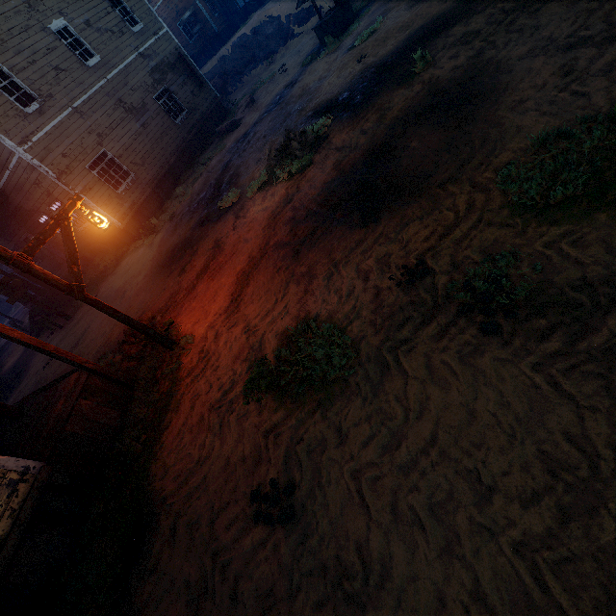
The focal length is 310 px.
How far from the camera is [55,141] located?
41.2 ft

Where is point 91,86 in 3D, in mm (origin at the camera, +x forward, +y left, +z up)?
(13953, 9789, 10051)

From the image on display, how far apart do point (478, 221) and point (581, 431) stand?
2.62 metres

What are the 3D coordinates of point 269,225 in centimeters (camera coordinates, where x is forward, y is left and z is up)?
(745, 94, 199)

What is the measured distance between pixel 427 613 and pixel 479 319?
2530 mm

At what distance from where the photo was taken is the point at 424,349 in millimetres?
3414

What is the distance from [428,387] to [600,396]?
4.24 ft

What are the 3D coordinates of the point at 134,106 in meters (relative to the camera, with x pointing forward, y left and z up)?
(15.41, 8.69, 10.09)

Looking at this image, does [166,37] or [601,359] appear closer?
[601,359]

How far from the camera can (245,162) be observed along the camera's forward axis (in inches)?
462

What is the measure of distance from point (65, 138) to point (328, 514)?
1691 cm

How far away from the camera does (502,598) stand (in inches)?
83.1

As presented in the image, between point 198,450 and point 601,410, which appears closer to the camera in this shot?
point 601,410

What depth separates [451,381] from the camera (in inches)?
121

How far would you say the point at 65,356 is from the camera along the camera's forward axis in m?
5.80

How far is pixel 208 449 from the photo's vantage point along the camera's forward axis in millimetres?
4512

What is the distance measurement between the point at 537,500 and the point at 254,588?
9.01 ft

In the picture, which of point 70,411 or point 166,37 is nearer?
point 70,411

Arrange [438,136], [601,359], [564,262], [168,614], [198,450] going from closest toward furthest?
[601,359] < [564,262] < [168,614] < [198,450] < [438,136]

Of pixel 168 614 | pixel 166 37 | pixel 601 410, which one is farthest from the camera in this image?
pixel 166 37

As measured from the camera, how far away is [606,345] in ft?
8.27

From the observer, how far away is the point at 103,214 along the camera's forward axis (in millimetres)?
13625

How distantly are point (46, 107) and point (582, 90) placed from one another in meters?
17.3
